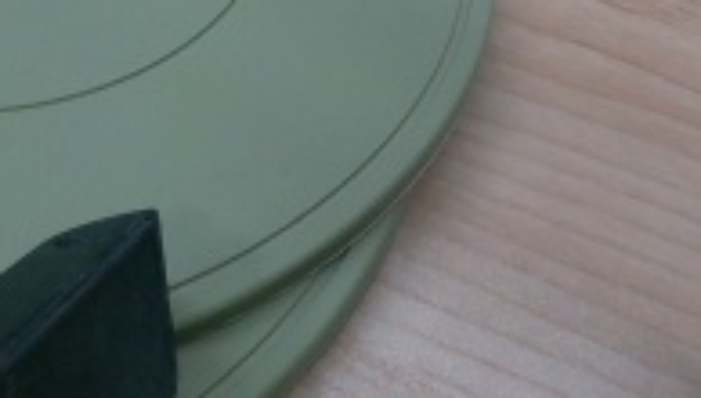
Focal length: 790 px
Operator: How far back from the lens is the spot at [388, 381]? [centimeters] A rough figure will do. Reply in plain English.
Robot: The spot at [388, 381] appears at a camera distance of 11 centimeters.
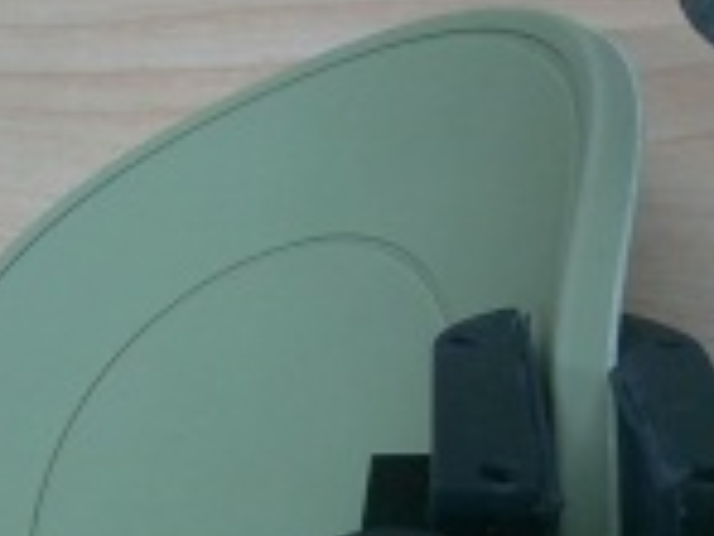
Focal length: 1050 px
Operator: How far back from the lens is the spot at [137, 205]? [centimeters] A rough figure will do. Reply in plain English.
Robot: The spot at [137, 205] appears at a camera distance of 19 centimeters.
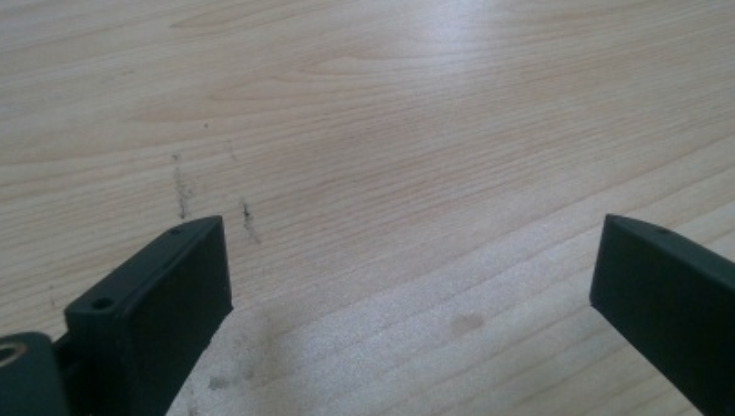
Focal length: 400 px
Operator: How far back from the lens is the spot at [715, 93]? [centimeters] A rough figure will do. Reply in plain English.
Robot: The spot at [715, 93] appears at a camera distance of 17 centimeters.
